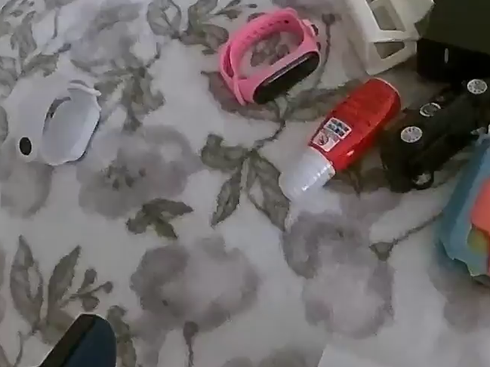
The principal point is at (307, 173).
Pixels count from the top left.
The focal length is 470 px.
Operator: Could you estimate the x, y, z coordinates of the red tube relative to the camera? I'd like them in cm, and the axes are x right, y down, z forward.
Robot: 2.0, -2.4, 22.1
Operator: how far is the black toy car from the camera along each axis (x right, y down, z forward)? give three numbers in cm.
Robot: 6.3, -2.4, 21.0
